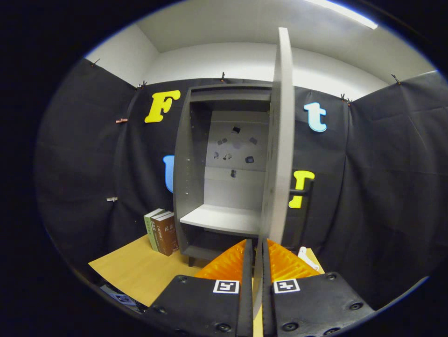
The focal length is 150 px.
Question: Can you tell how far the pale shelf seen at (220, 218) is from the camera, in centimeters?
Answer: Close to 60.6 centimeters.

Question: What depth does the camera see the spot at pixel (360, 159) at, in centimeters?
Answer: I'd say 75.8 centimeters.

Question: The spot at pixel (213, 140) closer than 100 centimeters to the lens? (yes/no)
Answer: Yes.

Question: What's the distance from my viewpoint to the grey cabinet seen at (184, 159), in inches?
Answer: Roughly 23.1 inches.

